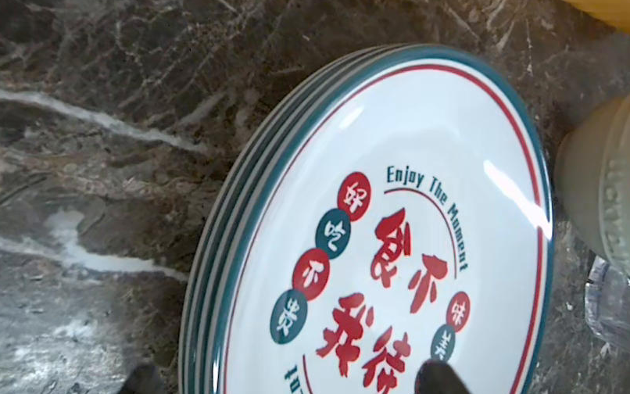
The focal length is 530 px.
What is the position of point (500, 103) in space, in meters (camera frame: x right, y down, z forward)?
(0.085, -0.042, 0.244)

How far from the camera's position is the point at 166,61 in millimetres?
178

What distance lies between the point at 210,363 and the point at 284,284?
44 millimetres

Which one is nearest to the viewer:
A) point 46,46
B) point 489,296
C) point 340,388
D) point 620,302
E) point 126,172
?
point 46,46

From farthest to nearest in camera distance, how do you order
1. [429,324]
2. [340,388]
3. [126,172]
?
[429,324], [340,388], [126,172]

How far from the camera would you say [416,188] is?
9.48 inches

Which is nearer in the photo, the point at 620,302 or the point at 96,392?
the point at 96,392

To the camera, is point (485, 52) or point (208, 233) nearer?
point (208, 233)

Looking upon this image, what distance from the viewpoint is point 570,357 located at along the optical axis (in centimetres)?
42.4

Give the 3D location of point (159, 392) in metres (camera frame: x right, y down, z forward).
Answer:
(-0.027, 0.030, 0.096)

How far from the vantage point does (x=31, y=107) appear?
0.503 ft

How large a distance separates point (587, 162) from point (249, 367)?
0.820ft

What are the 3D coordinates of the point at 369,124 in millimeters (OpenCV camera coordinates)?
(21, -28, 212)

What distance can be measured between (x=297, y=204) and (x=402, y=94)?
6.3 centimetres

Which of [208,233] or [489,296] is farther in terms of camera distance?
[489,296]

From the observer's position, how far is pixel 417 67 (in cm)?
20.4

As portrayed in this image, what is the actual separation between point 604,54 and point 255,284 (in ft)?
1.125

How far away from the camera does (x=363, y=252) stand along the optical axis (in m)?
0.225

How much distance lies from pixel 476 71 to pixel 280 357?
0.135 m

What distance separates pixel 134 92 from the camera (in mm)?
173

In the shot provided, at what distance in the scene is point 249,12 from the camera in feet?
0.639

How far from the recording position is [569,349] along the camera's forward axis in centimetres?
42.0

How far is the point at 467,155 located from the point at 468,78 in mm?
42
